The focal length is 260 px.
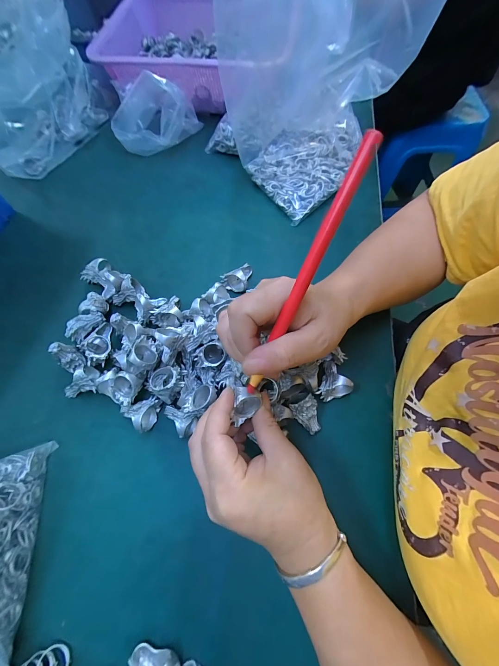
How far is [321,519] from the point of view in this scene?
16.7 centimetres

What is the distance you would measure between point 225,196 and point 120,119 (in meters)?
0.20

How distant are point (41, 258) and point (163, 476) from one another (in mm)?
330

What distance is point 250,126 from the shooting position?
373 millimetres

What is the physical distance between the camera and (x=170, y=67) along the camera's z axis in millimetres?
374

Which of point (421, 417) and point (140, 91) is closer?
point (421, 417)

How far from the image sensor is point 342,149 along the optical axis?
36.0 cm

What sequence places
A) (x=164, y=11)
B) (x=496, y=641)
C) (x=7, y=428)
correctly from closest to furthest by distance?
(x=496, y=641)
(x=7, y=428)
(x=164, y=11)

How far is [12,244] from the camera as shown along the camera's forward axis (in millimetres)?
359

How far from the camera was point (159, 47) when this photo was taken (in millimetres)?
462

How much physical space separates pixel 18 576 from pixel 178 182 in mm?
470

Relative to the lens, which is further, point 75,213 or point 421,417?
point 75,213

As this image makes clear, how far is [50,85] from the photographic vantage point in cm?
39.6

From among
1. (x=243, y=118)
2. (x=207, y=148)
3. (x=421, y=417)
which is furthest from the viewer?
(x=207, y=148)

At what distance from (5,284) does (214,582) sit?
40.6 cm

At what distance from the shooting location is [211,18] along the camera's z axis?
0.43 m

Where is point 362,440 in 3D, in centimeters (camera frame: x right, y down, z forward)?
(10.7, 10.2, 24.6)

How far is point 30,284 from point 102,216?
13.3 centimetres

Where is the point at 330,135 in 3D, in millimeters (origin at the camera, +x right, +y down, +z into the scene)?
(109, -268, 352)

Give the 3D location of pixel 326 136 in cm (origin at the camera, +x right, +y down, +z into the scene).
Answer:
(10.4, -26.7, 35.4)

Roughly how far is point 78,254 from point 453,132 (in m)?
1.02

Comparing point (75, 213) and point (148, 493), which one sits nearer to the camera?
point (148, 493)

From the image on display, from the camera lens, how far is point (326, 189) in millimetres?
350
